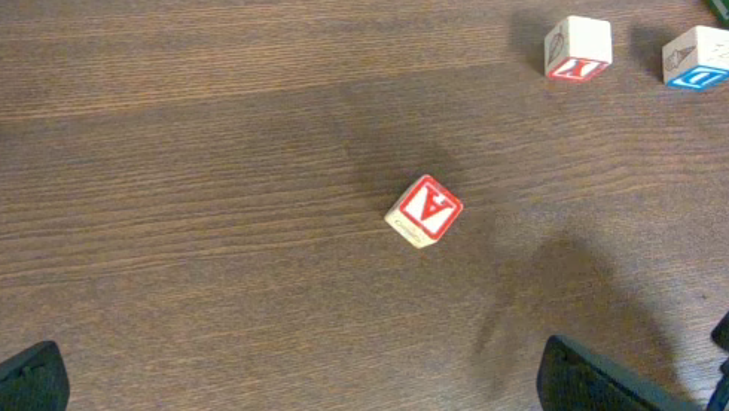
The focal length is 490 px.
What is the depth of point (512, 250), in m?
0.31
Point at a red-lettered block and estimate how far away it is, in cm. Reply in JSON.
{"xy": [421, 215], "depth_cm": 27.9}
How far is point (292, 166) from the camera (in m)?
0.31
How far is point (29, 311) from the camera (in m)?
0.28
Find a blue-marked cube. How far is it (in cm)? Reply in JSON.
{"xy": [699, 57], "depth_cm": 32.4}
